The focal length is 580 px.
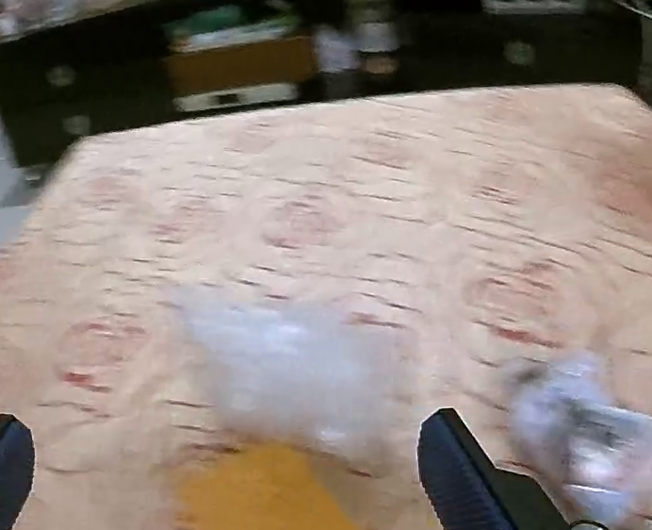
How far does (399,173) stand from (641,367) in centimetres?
26.0

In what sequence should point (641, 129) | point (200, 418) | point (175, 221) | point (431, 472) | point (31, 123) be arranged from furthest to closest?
point (31, 123), point (641, 129), point (175, 221), point (200, 418), point (431, 472)

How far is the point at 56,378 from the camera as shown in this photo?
0.33 meters

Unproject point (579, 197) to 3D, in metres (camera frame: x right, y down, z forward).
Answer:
(0.200, -0.052, 0.424)

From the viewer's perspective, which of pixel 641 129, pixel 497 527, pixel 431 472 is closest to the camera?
pixel 497 527

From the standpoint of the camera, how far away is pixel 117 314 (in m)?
0.37

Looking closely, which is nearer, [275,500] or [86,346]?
[275,500]

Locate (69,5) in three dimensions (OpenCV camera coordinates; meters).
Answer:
(-0.652, -0.697, 1.321)

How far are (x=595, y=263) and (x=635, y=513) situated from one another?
0.18 m

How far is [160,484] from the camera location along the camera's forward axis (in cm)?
26.2

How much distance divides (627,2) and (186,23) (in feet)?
3.60

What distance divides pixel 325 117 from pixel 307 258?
249 mm

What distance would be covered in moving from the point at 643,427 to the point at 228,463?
18.8 centimetres

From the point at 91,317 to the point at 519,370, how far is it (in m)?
0.28

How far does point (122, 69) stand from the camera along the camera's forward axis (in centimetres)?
132.8

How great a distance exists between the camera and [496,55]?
4.032 ft

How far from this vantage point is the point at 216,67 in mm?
1372

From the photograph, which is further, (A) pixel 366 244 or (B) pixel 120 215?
(B) pixel 120 215

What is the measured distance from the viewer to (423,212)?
0.43m

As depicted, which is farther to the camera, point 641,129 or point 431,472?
point 641,129

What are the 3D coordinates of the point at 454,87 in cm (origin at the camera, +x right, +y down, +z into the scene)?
(30.5, -40.4, 127.9)

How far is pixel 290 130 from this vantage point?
583 mm

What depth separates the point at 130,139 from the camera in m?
0.63
